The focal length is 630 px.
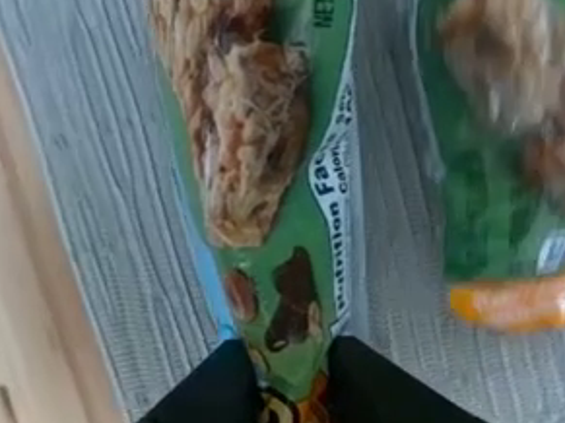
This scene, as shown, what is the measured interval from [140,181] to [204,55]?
0.042 meters

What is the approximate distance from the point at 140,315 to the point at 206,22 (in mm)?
63

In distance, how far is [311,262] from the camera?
90 millimetres

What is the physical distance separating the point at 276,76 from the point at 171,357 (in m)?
0.066

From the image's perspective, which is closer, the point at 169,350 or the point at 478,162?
the point at 478,162

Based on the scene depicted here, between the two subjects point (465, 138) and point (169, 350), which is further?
point (169, 350)

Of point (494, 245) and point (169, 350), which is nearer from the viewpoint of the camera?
point (494, 245)

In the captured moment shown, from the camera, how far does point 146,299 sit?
0.123 meters

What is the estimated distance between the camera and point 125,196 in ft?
0.400

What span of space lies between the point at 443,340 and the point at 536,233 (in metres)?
0.028

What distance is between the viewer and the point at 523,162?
103 millimetres

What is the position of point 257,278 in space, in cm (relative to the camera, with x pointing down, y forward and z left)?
(1.0, 8.9, 0.4)

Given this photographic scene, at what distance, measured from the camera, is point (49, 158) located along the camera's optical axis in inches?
4.81

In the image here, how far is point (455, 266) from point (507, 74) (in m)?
0.031

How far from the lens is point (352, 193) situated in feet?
0.312

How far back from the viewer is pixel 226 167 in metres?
0.086

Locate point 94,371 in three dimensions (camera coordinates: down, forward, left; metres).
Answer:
(0.033, 0.125, 0.039)

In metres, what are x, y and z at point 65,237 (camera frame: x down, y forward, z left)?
(0.005, 0.123, 0.044)

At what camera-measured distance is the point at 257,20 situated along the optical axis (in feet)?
0.275

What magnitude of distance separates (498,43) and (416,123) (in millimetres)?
19

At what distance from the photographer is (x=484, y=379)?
0.400 ft
